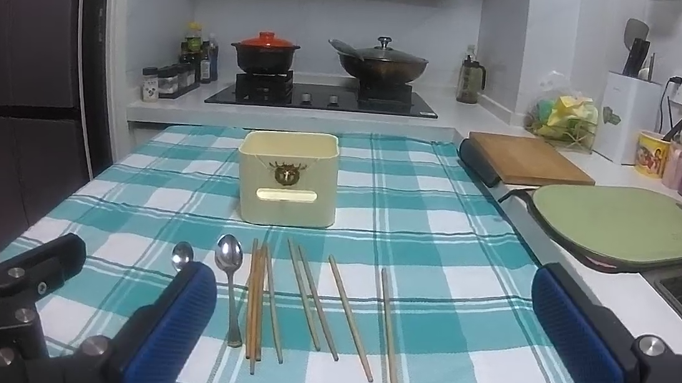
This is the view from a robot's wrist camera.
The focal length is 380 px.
the on-screen vertical direction for getting the larger spoon located at (x=228, y=249) to the cream utensil box located at (x=286, y=170) is up
Horizontal move in the image needed to bring the cream utensil box located at (x=286, y=170) to the wooden board located at (x=522, y=161): right.
For horizontal centring in the image, the larger spoon located at (x=228, y=249) has to move to the right.
direction to move the cream utensil box located at (x=286, y=170) to reach the green board located at (x=623, y=226), left or right: right
